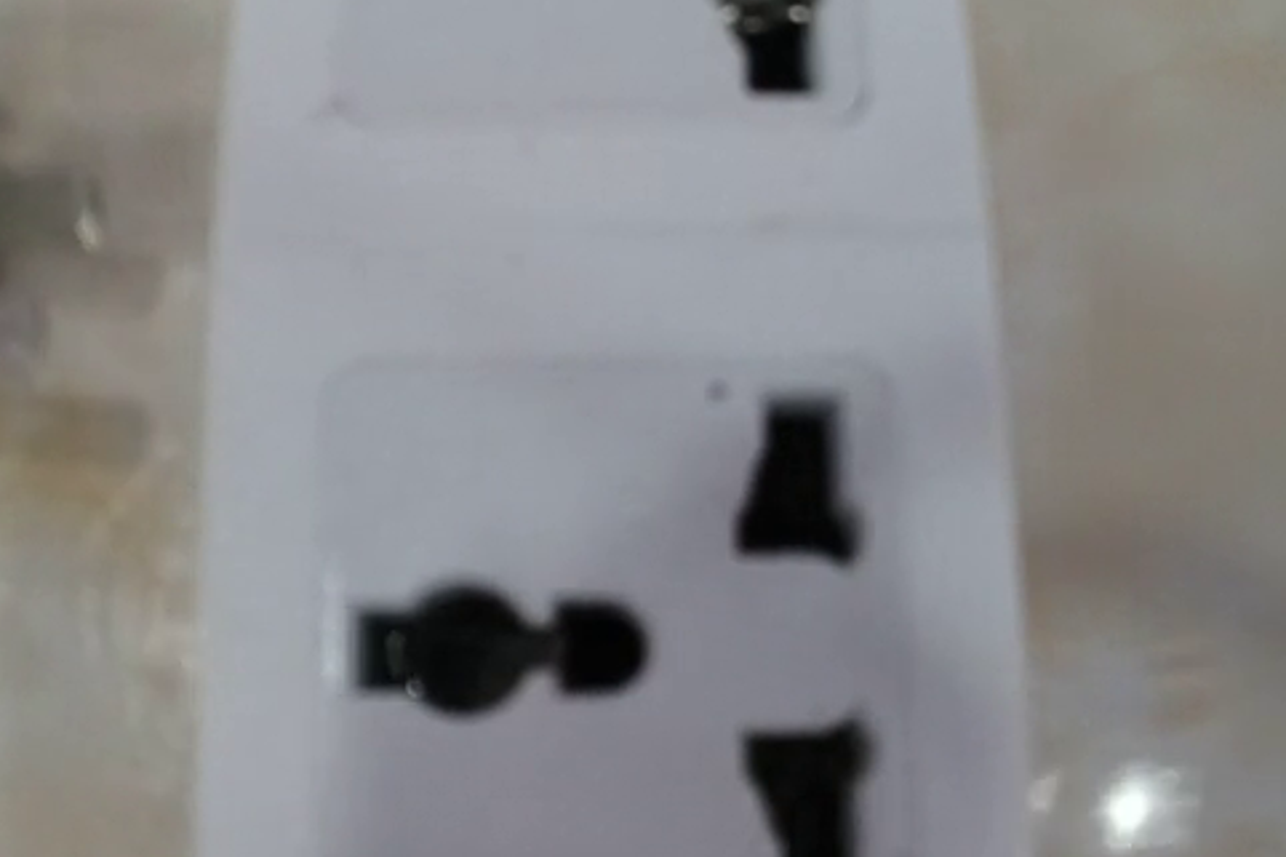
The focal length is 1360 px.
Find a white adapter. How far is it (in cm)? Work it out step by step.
Pixel: (614, 770)
Edge pixels: (209, 501), (1012, 501)
Size in the image = 1012 - 209 = 803 px
Physical size ≈ 4.8 cm
Depth = focal length * physical size / size in the image = 1360 * 4.8 / 803 = 8.1 cm
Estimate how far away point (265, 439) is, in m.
0.08
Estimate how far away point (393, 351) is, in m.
0.08
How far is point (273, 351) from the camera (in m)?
0.08
